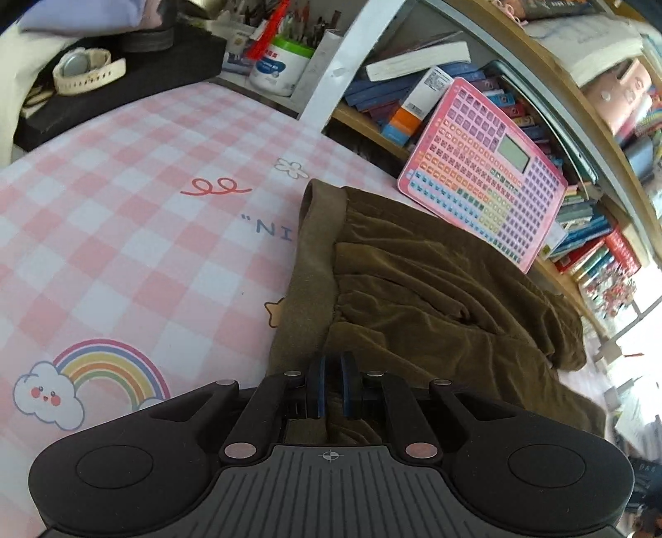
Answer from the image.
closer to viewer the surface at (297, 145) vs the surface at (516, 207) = The surface at (297, 145).
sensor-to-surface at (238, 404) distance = 8.7 cm.
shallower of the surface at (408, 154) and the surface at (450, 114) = The surface at (450, 114).
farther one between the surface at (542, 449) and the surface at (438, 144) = The surface at (438, 144).
